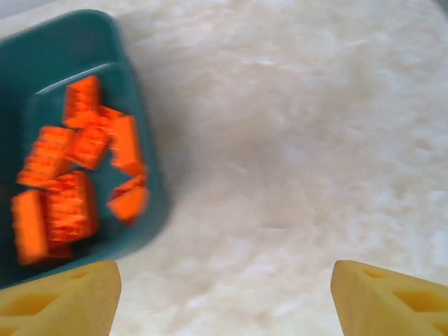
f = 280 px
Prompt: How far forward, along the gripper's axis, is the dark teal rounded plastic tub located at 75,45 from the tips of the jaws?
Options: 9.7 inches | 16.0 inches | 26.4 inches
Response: 9.7 inches

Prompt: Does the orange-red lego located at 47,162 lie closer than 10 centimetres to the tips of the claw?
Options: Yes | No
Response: No

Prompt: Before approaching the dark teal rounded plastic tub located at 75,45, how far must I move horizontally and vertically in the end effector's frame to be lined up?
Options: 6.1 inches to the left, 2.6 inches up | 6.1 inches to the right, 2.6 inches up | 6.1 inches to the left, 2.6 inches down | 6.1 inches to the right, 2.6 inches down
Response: 6.1 inches to the left, 2.6 inches up

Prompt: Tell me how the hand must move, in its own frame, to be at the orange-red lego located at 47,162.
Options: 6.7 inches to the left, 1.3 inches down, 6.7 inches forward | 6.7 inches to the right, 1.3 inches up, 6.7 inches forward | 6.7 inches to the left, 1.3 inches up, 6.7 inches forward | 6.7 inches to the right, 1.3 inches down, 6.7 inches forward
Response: 6.7 inches to the left, 1.3 inches down, 6.7 inches forward

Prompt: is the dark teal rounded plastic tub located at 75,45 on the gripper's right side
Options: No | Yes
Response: No

